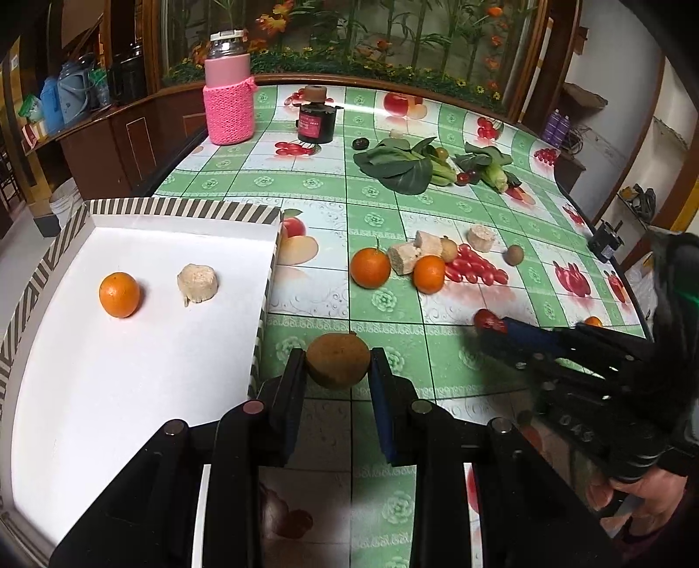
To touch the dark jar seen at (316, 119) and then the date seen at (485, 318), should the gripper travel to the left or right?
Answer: right
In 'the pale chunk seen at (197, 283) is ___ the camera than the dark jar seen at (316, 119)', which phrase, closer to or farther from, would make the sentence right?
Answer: closer to
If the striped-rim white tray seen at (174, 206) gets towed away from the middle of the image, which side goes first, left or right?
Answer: left
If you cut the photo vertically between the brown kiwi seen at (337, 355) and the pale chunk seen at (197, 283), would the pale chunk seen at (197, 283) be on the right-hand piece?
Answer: no
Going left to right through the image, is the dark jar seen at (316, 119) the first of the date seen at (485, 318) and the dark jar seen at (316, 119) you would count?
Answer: yes
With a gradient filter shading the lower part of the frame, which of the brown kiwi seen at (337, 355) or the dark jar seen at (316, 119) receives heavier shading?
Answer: the brown kiwi
